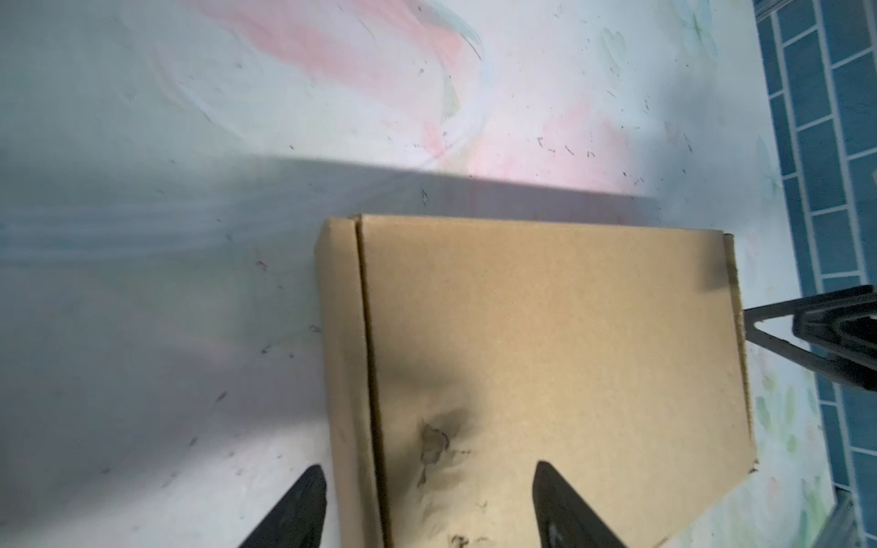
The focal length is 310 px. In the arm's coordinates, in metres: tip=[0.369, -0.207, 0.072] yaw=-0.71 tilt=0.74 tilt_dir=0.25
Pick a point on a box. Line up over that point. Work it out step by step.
Box: at (519, 345)
Spot straight below the gripper: (408, 464)
Error right in the picture: about 0.050 m
Error up in the picture: about 0.037 m
Picture right, in the arm's axes = (cos(yaw), sin(yaw)) = (cos(-0.71), sin(-0.71)) = (0.758, -0.652)
Picture up, in the arm's axes = (-sin(yaw), cos(yaw)) = (0.652, 0.758)
Move = error right * picture right + error up * picture up = 0.050 * (0.758, -0.652) + 0.037 * (0.652, 0.758) = (0.062, -0.005) m
Goal = tip + move = (0.369, -0.207) + (0.062, -0.005) = (0.431, -0.212) m
Distance to move = sqrt(0.062^2 + (-0.005)^2) = 0.062 m
Lined up to begin with (within 0.02 m)? 0.062 >= 0.02, so no
